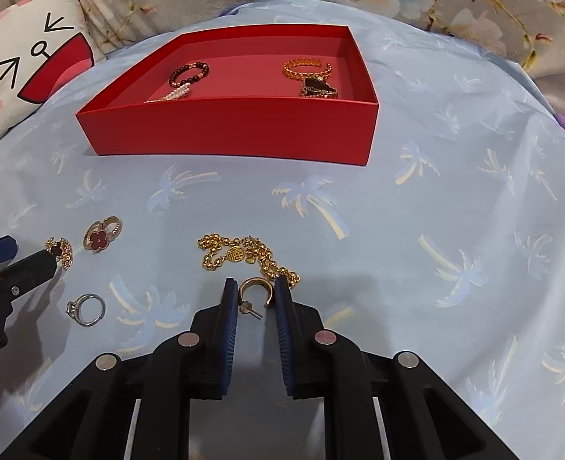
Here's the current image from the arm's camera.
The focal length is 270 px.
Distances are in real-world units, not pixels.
Straight-line distance, point x=268, y=168 to point x=39, y=312: 7.3 inches.
Point x=39, y=312 and point x=443, y=103 differ in depth, and the closer of them is point x=39, y=312.
The straight-line distance between point x=234, y=101 and point x=179, y=290 is 4.6 inches.
The depth of point x=234, y=101 is 6.1 inches.
Measured point to point, point x=303, y=172 and point x=185, y=230 are 3.4 inches apart.
